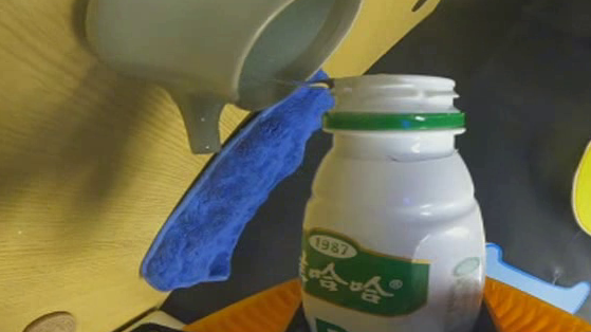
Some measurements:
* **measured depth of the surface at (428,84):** 7.9 cm.
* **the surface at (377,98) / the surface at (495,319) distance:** 9.2 cm.
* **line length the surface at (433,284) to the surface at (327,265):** 3.1 cm.
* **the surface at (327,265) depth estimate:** 8.7 cm.
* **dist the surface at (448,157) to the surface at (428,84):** 2.4 cm.
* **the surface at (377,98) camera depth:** 8.1 cm.
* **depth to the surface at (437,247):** 7.6 cm.
